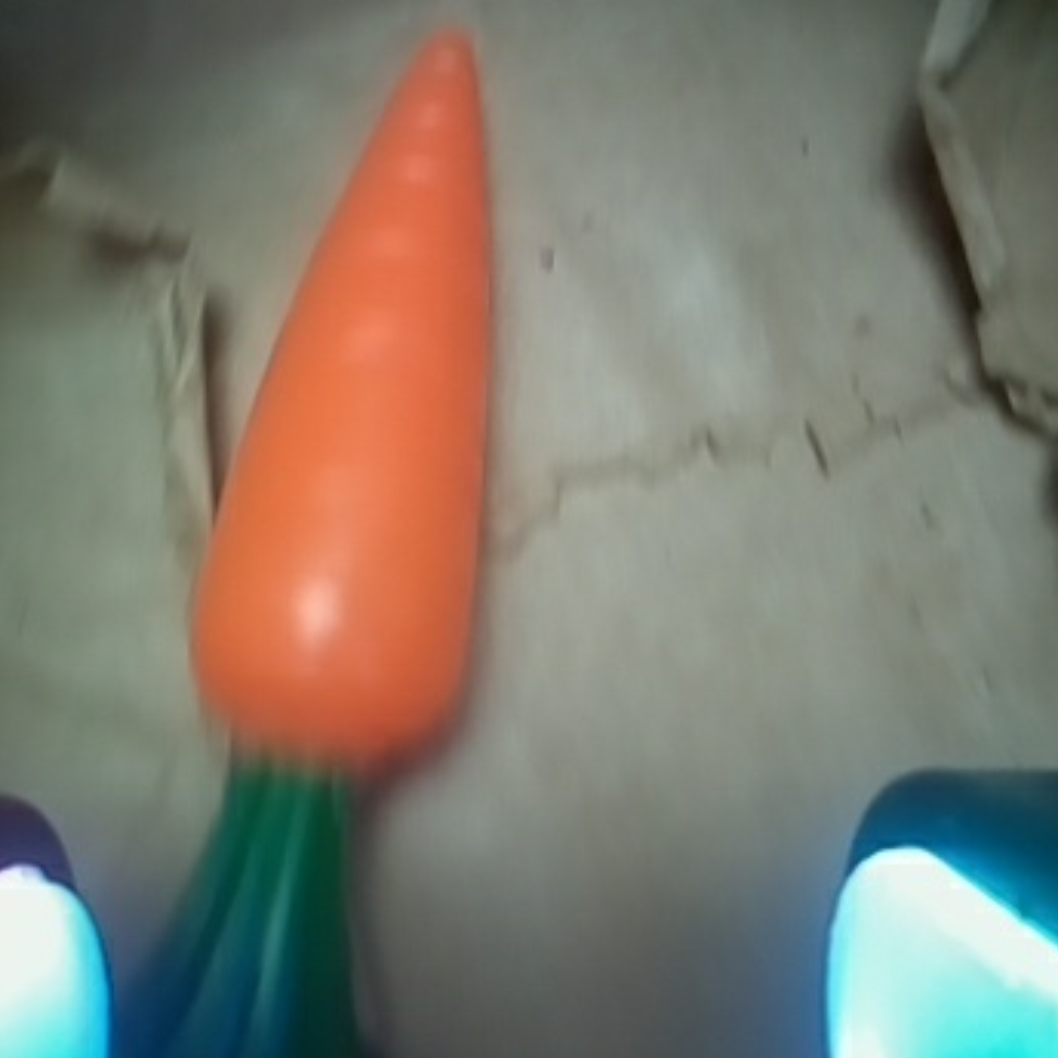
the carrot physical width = 25 mm
